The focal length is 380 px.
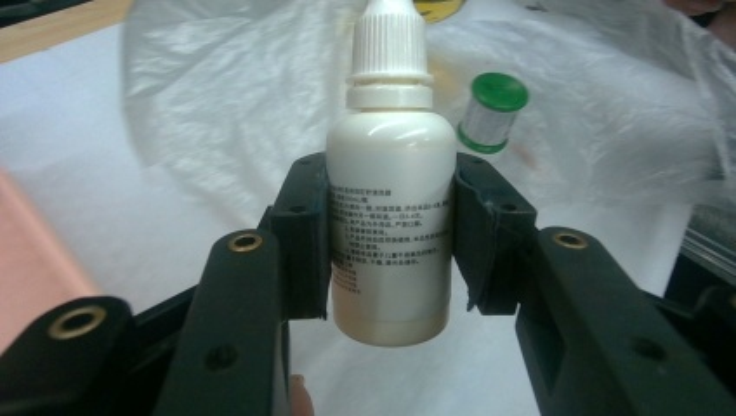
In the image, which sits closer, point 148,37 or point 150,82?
point 150,82

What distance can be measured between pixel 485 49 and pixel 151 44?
318mm

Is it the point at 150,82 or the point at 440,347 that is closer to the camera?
the point at 440,347

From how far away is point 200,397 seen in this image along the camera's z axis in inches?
1.62

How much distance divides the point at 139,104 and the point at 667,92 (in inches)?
18.27

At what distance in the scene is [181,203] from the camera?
0.783ft

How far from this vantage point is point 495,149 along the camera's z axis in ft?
0.912

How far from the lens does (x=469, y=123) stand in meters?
0.268

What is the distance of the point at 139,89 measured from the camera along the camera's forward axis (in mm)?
302

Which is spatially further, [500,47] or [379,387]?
[500,47]

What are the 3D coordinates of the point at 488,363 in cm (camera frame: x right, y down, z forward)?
(6.4, 8.2, 19.9)

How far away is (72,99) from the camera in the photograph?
28.9cm

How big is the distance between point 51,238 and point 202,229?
0.084 meters

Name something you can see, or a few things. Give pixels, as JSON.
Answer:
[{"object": "small white plastic dropper bottle", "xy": [391, 208]}]

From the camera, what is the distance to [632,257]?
245 mm

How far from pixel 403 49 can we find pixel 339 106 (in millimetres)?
240

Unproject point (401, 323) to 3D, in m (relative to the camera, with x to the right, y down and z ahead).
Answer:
(0.008, 0.028, 0.093)

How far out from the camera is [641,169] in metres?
0.294
